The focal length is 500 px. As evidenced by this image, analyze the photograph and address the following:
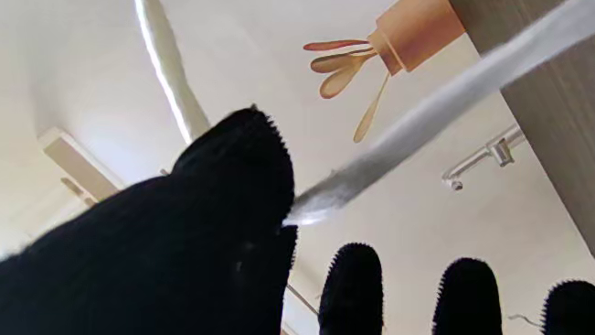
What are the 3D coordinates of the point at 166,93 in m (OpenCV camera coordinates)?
(-0.113, -0.064, 0.435)

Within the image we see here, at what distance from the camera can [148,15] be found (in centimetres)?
40.6

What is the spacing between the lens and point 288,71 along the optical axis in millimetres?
441

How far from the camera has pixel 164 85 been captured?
1.415 ft

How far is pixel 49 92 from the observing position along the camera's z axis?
16.69 inches

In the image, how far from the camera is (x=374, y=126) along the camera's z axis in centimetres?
47.3

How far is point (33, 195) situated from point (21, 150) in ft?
0.149

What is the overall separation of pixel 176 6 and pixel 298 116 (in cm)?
14.2

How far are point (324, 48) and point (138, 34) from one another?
157mm

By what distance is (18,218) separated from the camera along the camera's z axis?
18.70 inches

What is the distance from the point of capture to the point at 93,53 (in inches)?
16.25

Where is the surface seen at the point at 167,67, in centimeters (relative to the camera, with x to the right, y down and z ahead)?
(-11.0, -8.6, 42.5)

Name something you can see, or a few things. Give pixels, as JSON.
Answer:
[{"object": "lace", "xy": [523, 51]}]

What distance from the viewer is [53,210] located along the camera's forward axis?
1.557 feet
